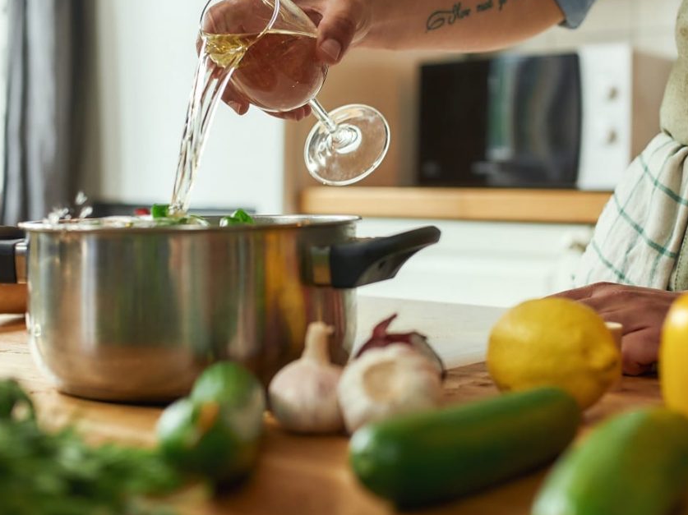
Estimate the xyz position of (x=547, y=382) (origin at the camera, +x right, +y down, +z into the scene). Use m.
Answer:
(0.12, 0.08, 0.64)

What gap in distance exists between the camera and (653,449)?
0.43 meters

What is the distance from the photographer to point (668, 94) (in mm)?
1325

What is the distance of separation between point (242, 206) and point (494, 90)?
0.69m

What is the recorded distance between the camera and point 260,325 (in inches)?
25.7

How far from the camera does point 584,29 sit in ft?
9.46

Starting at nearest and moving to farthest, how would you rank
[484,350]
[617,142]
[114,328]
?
[114,328], [484,350], [617,142]

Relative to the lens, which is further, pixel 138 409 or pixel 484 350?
pixel 484 350

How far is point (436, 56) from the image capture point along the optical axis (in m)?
3.04

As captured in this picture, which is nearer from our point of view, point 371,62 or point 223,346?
point 223,346

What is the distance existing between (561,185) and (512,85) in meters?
0.27

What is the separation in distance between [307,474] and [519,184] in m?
2.03

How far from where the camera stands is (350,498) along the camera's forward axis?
48cm

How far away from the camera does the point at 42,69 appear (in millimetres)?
2677

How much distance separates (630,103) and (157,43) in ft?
4.05

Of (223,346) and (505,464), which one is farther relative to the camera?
(223,346)

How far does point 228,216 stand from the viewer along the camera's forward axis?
2.52 feet

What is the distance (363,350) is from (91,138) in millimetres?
2330

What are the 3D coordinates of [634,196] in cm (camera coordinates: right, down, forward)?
(37, -8, 133)

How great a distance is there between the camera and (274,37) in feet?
3.09

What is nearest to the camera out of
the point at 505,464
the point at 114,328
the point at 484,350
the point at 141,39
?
the point at 505,464

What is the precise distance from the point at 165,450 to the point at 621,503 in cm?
20

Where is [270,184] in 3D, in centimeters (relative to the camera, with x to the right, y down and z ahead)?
(-18, -18, 249)
